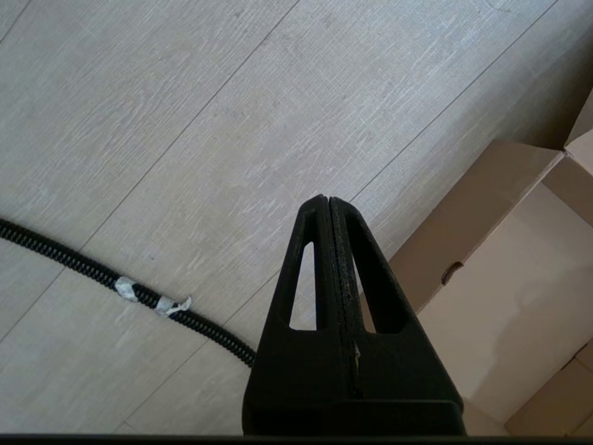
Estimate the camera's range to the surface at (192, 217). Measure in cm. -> Roughly 50.3 centimetres.
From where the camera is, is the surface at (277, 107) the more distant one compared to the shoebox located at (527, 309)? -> Nope.
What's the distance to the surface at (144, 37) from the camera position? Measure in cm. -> Roughly 43.0 centimetres.
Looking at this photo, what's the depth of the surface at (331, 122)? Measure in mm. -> Roughly 463 millimetres.
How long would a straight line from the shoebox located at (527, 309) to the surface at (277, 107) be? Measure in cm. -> Roughly 43.4 centimetres.
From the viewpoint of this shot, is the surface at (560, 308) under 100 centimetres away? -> Yep.
